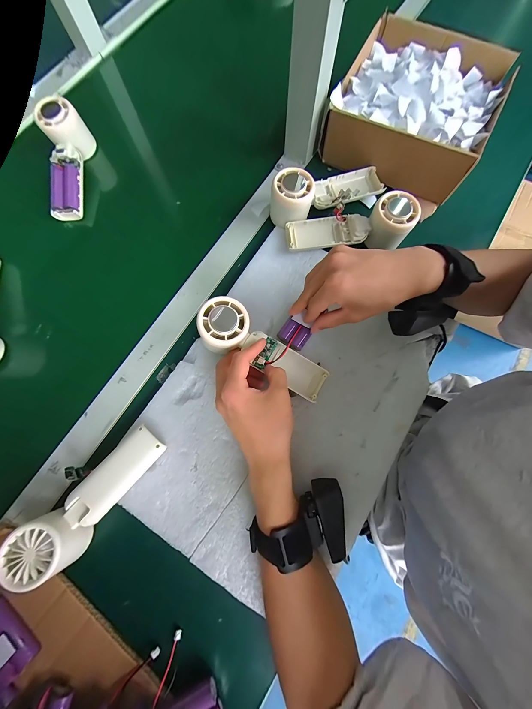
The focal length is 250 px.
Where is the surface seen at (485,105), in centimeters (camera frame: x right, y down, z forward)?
(30.5, -34.5, 34.3)

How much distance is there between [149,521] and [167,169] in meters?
0.793

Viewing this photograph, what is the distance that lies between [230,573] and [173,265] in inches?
31.76

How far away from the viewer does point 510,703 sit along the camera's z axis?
14.0 cm

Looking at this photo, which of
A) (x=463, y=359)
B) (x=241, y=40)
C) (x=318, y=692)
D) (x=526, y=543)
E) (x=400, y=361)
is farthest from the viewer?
(x=463, y=359)

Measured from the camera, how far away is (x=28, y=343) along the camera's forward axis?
1.205 feet

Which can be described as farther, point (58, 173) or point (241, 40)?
point (241, 40)

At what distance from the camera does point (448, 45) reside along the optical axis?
360mm

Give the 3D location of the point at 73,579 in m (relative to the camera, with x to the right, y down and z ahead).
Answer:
(-0.208, 0.244, 0.267)

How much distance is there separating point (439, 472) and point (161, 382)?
1.077 ft

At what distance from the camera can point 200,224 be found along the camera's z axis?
760 millimetres

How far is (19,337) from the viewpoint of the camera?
0.357 meters

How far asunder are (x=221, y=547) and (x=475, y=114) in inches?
25.06

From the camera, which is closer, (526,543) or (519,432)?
(526,543)

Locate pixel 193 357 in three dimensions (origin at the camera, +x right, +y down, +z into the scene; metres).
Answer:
(-0.093, 0.004, 0.317)

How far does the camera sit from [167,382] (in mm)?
308

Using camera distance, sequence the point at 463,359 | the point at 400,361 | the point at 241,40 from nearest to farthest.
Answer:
the point at 400,361, the point at 241,40, the point at 463,359

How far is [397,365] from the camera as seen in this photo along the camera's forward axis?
0.311m

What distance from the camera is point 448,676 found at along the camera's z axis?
0.177 metres

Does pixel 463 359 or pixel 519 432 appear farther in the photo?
pixel 463 359

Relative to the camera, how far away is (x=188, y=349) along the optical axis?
324 millimetres

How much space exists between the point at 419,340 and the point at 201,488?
0.325m

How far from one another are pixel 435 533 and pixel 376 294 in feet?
0.746
